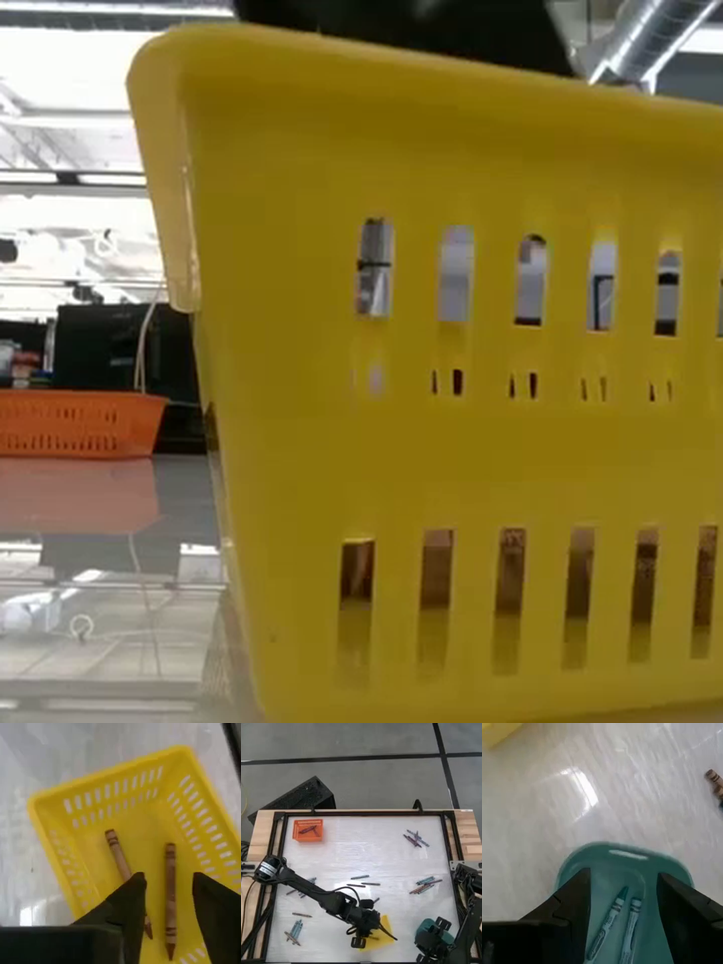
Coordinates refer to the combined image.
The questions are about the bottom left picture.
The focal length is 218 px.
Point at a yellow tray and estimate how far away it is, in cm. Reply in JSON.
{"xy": [60, 863], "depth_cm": 12.2}
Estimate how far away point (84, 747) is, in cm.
20.2
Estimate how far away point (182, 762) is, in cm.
16.2
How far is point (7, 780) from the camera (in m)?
0.178
